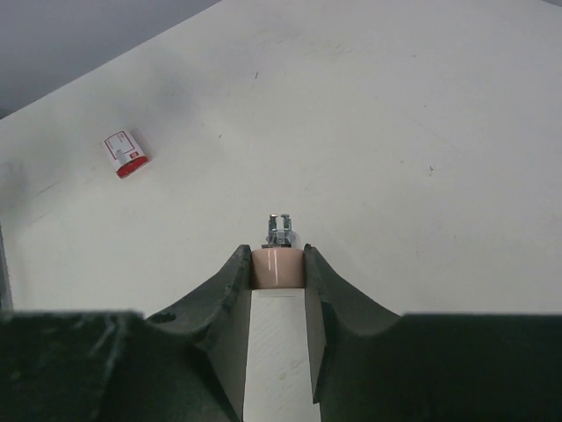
Prompt: How far away from the viewer does the spot at pixel 408,83 sit? I need it in inches.
Response: The camera is 15.4 inches from the spot at pixel 408,83.

Prompt: How far does the camera sit from the spot at pixel 497,125? I need it in inches.
Response: The depth is 13.3 inches.

Prompt: Is the spot at pixel 153,211 at less than 22 inches from the camera? (yes/no)
Response: yes

Prompt: Can you tell me which is farther away, the spot at pixel 50,34 or the spot at pixel 33,294?
Response: The spot at pixel 50,34, it's more distant.

Prompt: Could you estimate how far the spot at pixel 52,351 is from the camera? I need it in inches.
Response: Roughly 1.3 inches.

Prompt: At what distance from the camera does the spot at pixel 246,12 appear? I need it in inches.
Response: The camera is 21.5 inches from the spot at pixel 246,12.

